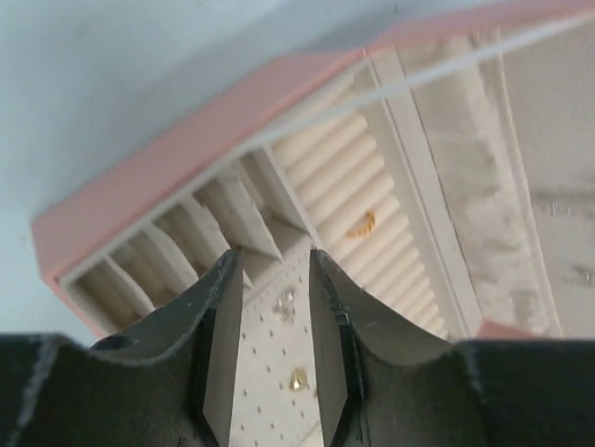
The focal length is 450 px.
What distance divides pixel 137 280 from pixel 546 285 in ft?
0.755

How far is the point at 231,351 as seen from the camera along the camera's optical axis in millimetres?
111

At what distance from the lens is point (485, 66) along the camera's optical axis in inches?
7.78

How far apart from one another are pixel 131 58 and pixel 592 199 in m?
0.238

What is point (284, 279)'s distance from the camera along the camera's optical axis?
0.224m

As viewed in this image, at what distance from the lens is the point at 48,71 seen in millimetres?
208

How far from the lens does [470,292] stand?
0.312 metres

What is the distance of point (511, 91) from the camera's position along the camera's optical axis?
0.199 meters

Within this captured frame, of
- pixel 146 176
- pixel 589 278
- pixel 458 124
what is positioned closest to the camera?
pixel 146 176

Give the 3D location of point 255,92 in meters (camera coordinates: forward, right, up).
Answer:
(0.228, -0.022, 0.067)

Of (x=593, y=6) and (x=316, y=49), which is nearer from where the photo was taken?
(x=593, y=6)

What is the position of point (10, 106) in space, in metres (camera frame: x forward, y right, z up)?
(0.203, -0.136, 0.055)

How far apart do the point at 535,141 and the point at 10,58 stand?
9.72 inches

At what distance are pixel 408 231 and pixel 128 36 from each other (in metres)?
0.194

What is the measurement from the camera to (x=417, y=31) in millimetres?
202

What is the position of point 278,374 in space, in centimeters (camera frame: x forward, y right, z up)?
(23.8, -1.0, -7.9)

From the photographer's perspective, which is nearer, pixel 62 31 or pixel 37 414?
pixel 37 414

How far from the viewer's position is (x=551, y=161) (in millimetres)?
214

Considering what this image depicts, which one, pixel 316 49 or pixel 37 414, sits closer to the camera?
pixel 37 414

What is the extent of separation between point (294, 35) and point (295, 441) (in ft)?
0.792

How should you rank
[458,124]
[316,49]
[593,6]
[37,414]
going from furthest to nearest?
1. [316,49]
2. [458,124]
3. [593,6]
4. [37,414]

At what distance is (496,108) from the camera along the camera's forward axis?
0.677 feet

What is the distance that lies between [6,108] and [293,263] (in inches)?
6.13
